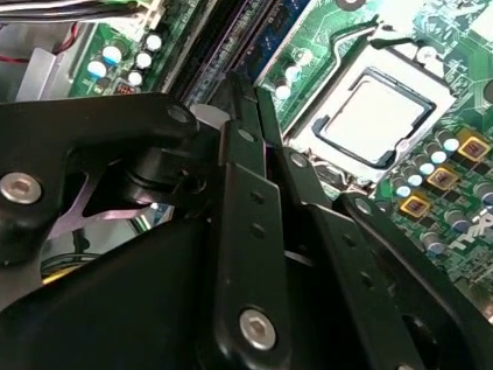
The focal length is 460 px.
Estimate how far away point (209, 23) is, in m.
0.178
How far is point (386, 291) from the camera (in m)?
0.087
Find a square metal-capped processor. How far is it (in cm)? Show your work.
Position in the image: (375, 107)
Edges: (330, 163), (415, 60)
Apparent span = √((415 − 330)² + (163 − 60)²) = 134 px
Real span ≈ 5.5 cm
Depth = focal length × real span ÷ apparent span = 460 × 5.5 ÷ 134 = 18.9 cm
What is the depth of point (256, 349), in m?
0.062
